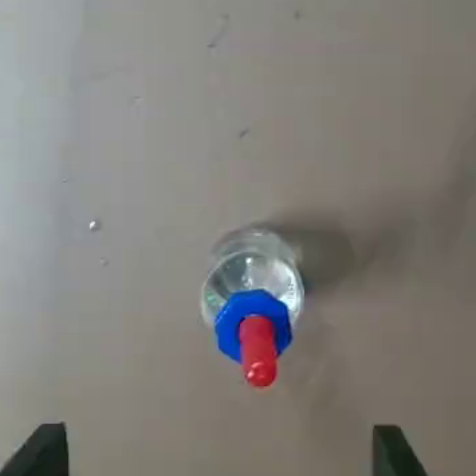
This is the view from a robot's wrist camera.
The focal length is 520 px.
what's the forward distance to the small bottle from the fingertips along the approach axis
8.5 cm.

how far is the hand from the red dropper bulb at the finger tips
6.5 cm.

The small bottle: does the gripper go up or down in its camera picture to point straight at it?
Up.

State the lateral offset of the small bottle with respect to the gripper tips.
Right by 0.8 cm.

